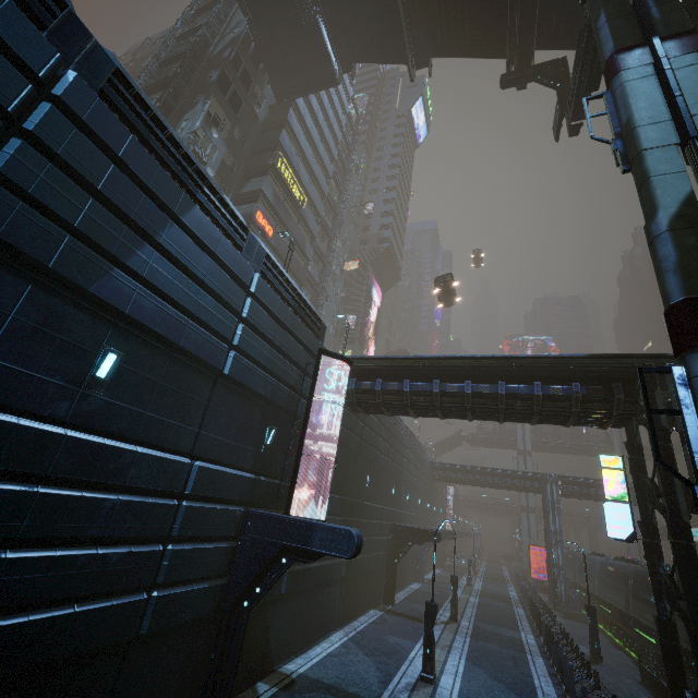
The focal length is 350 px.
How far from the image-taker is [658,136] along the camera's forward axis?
883cm

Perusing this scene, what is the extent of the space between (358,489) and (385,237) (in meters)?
47.0

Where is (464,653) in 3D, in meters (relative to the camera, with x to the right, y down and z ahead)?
(5.52, 14.63, 16.75)

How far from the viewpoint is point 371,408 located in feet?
57.5

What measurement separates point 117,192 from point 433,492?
1811 inches

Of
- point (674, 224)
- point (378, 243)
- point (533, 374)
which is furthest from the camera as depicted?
point (378, 243)

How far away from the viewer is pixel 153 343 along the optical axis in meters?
8.02

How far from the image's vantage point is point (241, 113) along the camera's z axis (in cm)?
2769

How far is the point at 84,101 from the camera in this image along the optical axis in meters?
6.52

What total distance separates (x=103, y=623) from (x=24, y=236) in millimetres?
7181

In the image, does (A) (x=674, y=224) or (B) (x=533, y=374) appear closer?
(A) (x=674, y=224)

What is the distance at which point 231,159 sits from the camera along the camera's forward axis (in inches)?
1143

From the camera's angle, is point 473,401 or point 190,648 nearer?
point 190,648

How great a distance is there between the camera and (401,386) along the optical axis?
1619 centimetres

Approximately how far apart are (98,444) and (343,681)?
12074 millimetres

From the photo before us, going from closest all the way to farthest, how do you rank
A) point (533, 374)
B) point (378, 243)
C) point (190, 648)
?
point (190, 648)
point (533, 374)
point (378, 243)

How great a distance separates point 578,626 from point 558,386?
25.1 m

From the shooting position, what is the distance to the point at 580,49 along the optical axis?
1605 cm

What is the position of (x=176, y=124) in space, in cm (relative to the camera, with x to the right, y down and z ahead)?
(-1177, -1526, 2377)

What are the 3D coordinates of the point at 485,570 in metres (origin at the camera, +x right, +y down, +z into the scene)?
(21.12, 34.24, 53.84)

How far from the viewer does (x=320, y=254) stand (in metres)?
39.5

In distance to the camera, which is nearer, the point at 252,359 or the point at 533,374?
the point at 252,359

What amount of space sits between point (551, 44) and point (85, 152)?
26.3 metres
